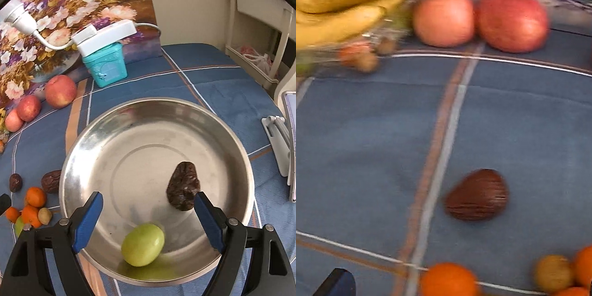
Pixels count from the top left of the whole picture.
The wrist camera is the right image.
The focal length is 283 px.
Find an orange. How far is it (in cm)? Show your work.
Pixel: (449, 290)
Endpoints: (418, 287), (481, 293)
Apparent size = √((481 - 418)² + (293 - 287)²) = 63 px
Real size ≈ 3.8 cm
Depth = focal length · real size / apparent size = 283 · 3.8 / 63 = 17.1 cm
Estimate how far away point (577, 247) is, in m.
0.189
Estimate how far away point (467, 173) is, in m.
0.221
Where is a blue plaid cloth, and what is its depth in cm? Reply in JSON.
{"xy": [327, 149], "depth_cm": 24.2}
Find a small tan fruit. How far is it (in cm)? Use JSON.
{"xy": [553, 272], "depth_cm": 16.6}
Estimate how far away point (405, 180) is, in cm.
22.2
